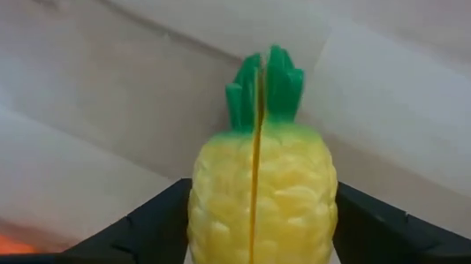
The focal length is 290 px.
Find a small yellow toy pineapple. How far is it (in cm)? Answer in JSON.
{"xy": [260, 204], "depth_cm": 8.0}
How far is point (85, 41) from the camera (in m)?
0.113
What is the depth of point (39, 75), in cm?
11.4
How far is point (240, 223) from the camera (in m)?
0.080
